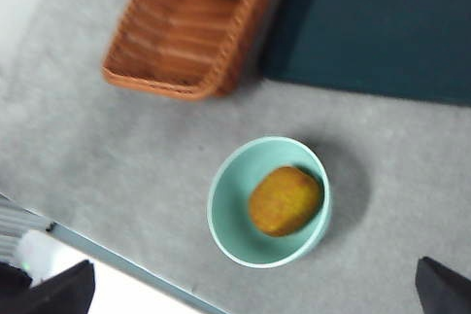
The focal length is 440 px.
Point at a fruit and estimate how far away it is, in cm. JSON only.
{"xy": [285, 199], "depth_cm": 39.6}
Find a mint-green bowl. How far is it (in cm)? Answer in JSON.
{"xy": [249, 246], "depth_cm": 42.0}
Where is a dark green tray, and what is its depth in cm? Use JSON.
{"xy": [438, 26], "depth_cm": 41.3}
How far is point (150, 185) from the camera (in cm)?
53.3
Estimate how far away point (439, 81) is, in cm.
39.7
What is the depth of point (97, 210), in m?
0.56
